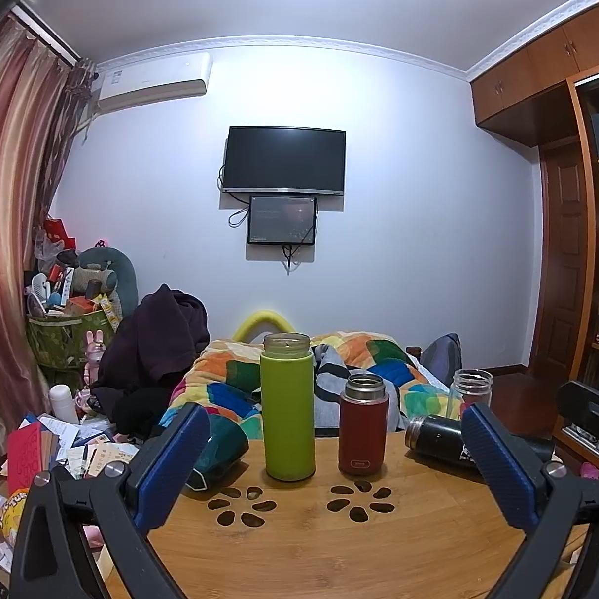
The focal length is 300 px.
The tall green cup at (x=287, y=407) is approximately 2.4 in in width.
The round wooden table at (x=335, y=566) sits 8.0 in from the camera.
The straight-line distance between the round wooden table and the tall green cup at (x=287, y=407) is 7.2 in.
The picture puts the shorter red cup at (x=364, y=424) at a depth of 13.5 in.
